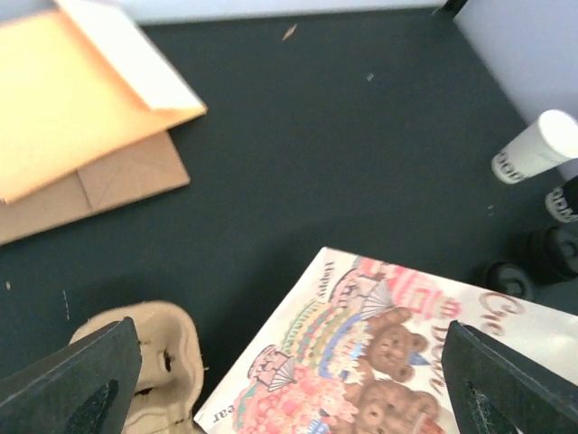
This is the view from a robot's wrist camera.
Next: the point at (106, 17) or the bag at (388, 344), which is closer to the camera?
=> The bag at (388, 344)
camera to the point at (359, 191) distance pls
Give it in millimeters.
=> 531 millimeters
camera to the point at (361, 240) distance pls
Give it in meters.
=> 0.500 meters
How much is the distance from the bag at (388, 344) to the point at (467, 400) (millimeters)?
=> 218 millimeters
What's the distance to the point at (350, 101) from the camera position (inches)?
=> 23.5 inches
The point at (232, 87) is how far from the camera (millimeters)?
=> 539 millimeters
